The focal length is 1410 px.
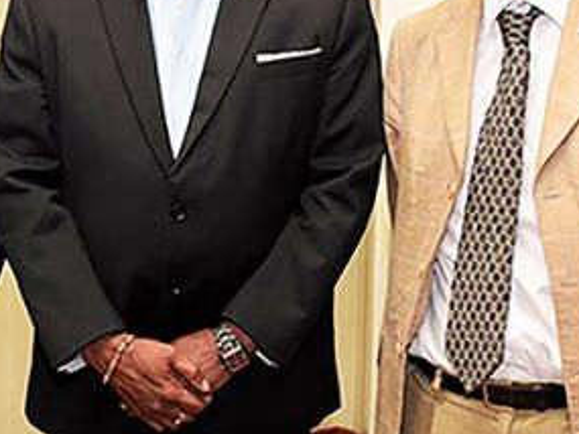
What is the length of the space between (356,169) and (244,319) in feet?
0.97

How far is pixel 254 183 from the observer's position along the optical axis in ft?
7.19

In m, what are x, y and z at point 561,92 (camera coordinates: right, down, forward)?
(0.37, -0.17, 1.99)

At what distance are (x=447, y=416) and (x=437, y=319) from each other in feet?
0.47

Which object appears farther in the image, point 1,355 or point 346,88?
point 1,355

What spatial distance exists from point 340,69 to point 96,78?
1.26 ft

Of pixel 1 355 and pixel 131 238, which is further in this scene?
pixel 1 355

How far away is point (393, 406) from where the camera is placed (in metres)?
2.16

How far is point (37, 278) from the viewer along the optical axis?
2.14m

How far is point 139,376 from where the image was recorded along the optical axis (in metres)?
2.14

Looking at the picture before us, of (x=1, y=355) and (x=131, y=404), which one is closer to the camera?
(x=131, y=404)

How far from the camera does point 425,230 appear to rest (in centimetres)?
209

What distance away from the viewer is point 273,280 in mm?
2169

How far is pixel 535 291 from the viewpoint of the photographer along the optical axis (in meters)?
2.01

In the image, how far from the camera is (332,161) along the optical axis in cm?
223

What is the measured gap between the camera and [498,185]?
6.67 ft

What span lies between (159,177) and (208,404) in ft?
1.19

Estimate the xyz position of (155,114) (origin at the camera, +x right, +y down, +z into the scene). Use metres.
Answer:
(-0.21, -0.16, 2.17)

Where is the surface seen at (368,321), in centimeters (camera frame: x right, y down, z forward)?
(20, 27, 368)

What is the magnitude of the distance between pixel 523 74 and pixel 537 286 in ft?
1.00

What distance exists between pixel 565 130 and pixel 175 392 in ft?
2.27
